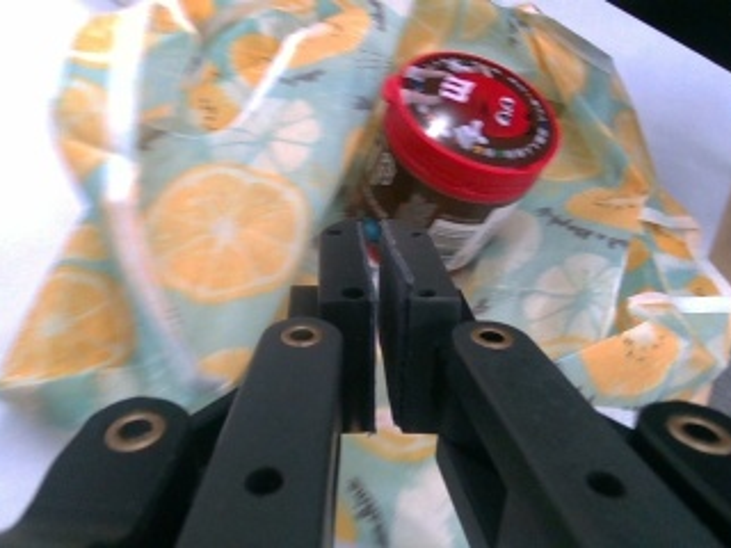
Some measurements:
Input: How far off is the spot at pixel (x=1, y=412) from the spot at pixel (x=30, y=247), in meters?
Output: The distance is about 0.065 meters.
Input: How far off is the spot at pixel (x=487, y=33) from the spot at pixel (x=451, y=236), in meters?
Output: The distance is about 0.090 meters.
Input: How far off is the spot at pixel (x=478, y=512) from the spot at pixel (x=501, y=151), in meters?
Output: The distance is about 0.129 meters.
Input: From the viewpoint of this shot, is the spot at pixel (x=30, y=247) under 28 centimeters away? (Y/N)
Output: Y.
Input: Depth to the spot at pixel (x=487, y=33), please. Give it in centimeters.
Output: Estimated at 21.2 centimeters.
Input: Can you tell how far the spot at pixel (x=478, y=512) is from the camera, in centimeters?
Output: 6.9 centimeters.
